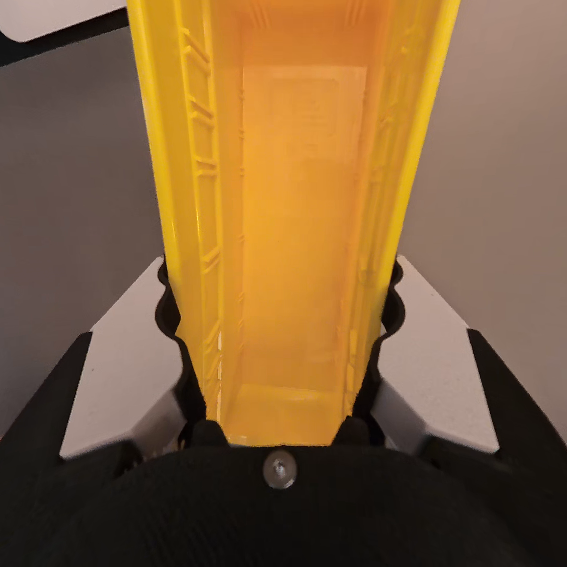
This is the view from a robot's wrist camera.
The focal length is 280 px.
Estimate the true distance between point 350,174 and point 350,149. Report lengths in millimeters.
15 millimetres
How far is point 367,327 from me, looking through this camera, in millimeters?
129 millimetres
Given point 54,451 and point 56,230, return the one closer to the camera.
point 54,451
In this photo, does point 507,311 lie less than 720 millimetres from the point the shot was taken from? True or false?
true
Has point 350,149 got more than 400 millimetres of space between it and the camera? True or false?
false
